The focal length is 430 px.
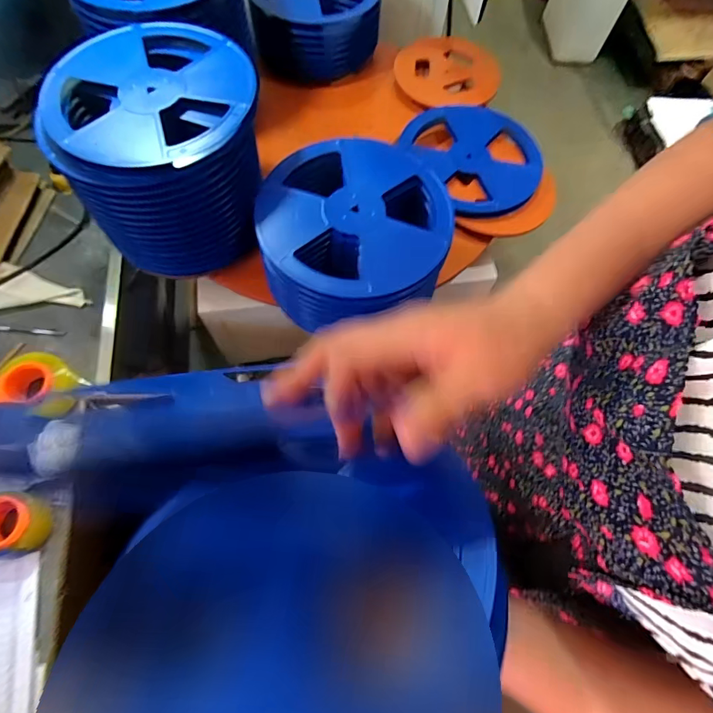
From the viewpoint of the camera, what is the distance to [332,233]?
69.2cm

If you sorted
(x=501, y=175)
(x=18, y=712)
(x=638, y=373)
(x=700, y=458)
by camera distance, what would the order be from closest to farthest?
(x=700, y=458) < (x=638, y=373) < (x=18, y=712) < (x=501, y=175)

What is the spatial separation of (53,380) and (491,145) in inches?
40.71

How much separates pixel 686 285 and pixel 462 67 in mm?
1131

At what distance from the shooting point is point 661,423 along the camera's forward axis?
196 millimetres

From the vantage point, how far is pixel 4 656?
654mm

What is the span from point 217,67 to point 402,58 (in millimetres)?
581

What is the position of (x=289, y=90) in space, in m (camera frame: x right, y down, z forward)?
(-0.173, -0.683, 1.112)

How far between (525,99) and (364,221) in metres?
1.386

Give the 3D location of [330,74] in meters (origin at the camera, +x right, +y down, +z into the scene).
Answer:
(-0.065, -0.706, 1.084)

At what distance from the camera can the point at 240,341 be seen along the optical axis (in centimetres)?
106.0

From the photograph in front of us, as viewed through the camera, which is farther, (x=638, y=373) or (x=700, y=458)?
(x=638, y=373)

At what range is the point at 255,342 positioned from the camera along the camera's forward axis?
1074mm

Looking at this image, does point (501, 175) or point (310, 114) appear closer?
point (501, 175)

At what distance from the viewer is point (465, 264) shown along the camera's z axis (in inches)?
37.67

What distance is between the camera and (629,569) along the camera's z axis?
8.81 inches

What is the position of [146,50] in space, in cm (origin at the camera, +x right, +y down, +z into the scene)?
(-34.8, -50.8, 71.8)

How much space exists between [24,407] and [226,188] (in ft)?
1.651

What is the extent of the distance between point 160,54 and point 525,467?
0.841m

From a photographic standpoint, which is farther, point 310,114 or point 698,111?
point 698,111

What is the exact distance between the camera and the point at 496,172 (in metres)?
0.955

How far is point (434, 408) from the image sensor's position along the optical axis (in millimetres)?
209

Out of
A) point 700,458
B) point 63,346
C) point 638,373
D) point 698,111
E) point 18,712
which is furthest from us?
point 698,111
